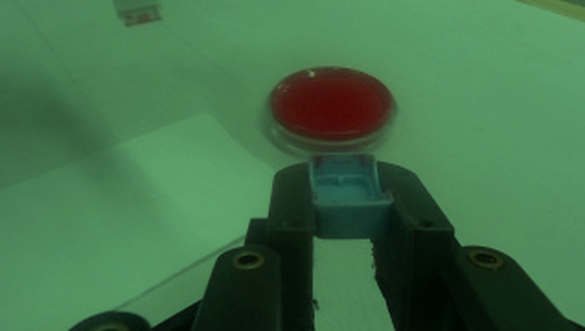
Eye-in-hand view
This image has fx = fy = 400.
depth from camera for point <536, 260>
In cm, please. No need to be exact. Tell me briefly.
17 centimetres or so.
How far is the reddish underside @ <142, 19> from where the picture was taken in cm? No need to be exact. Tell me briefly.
Estimated at 15 centimetres.
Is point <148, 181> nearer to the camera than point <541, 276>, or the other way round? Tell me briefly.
point <541, 276>
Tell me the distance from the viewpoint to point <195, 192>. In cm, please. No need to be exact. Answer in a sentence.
It's 21 centimetres away.
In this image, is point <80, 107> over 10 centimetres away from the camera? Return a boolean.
True
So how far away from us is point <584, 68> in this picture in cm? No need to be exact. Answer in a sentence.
Its depth is about 29 centimetres.
